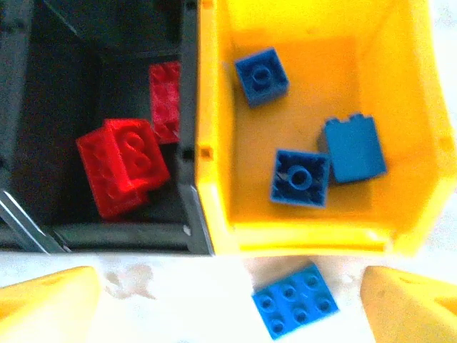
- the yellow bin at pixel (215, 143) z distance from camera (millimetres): 144
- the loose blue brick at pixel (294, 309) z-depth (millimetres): 179
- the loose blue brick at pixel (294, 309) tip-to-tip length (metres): 0.047
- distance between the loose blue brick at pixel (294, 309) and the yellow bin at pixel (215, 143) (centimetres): 11.9
